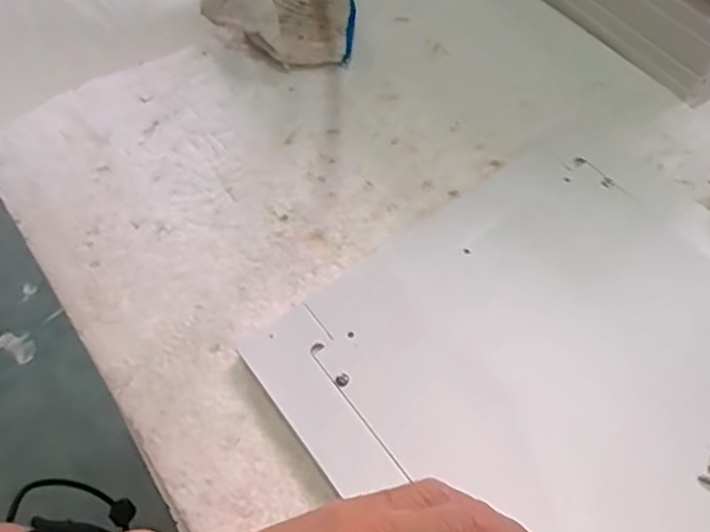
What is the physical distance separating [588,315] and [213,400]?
197mm

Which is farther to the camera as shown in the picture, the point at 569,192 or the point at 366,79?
the point at 366,79

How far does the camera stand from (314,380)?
31.1cm

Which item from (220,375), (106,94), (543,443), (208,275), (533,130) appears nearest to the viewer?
(543,443)

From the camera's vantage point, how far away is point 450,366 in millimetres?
319

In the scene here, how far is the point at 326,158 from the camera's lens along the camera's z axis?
1.309 feet

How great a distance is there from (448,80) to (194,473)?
0.295 m

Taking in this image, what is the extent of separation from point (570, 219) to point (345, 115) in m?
0.162

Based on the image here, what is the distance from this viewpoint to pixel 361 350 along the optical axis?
318mm

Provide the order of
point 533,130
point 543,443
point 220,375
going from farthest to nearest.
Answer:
1. point 533,130
2. point 220,375
3. point 543,443

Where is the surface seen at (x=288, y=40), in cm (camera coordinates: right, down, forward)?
(-4.5, -15.4, 43.0)

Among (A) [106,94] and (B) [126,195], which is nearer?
(B) [126,195]

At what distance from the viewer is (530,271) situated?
0.341m

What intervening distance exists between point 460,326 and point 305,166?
145 mm

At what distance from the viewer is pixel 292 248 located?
36.7cm

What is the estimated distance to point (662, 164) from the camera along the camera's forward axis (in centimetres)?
38.6

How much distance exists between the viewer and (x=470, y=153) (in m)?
0.395

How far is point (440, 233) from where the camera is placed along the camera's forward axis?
35.8cm

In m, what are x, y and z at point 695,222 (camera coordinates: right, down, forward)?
(0.192, -0.025, 0.343)

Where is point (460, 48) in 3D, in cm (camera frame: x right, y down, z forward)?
(7.6, -15.8, 44.7)

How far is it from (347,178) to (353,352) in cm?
12.2

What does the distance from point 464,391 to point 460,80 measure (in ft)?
0.743

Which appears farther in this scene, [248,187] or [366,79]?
[366,79]
